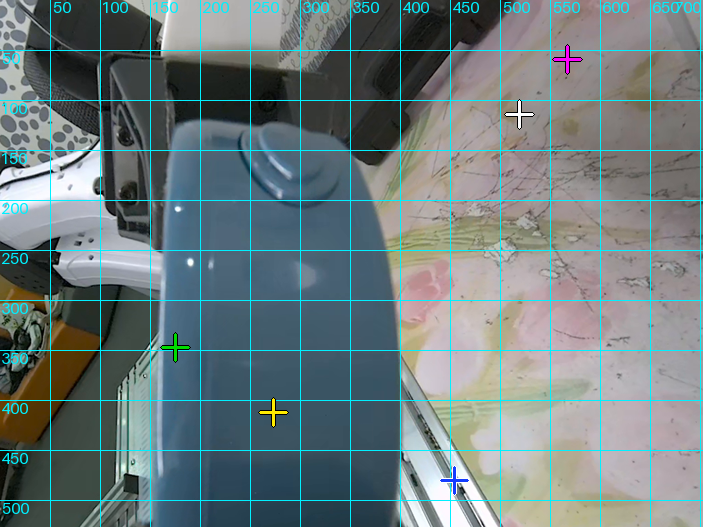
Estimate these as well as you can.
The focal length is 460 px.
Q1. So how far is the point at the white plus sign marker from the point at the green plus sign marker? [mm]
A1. 474

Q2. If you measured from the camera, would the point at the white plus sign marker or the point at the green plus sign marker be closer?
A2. point at the green plus sign marker

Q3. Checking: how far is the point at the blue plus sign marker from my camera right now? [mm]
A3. 387

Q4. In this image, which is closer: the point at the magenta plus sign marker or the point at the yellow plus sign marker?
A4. point at the yellow plus sign marker

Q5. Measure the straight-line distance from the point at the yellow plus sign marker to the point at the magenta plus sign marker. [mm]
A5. 488

